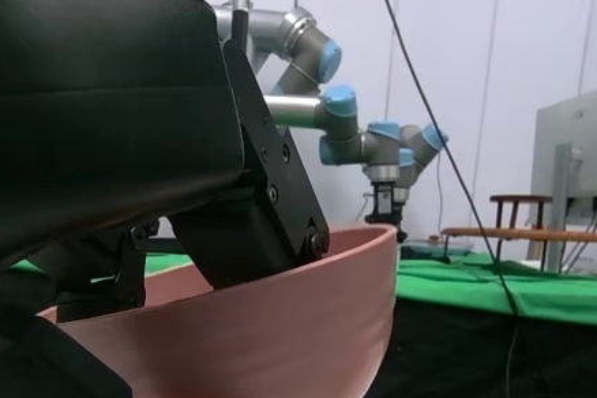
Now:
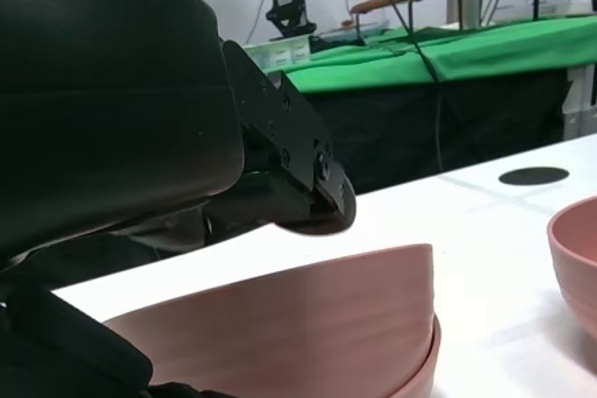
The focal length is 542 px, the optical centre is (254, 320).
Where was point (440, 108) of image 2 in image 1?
[516, 340]
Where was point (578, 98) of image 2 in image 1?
out of view
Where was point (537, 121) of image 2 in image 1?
out of view
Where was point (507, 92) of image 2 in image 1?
[584, 340]
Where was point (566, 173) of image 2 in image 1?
out of view
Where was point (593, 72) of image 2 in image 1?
out of view
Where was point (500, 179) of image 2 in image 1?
out of view
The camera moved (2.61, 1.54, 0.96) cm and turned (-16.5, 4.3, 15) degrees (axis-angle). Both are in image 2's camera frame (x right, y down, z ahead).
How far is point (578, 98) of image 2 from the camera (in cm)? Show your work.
Same point in image 1: out of view, so can't triangulate
Depth ≈ 91.3 cm
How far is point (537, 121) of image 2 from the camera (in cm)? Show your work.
Same point in image 1: out of view, so can't triangulate
Depth ≈ 91.2 cm
